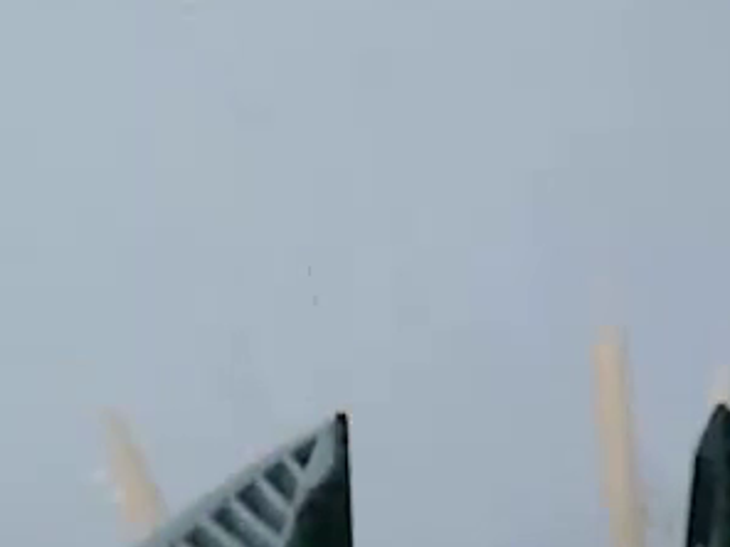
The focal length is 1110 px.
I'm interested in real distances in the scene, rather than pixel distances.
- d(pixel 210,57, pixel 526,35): 9.4 centimetres
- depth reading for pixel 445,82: 33.6 centimetres
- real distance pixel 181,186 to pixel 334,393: 8.2 centimetres
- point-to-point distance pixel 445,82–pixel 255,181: 6.5 centimetres
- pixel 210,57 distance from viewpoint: 32.7 centimetres
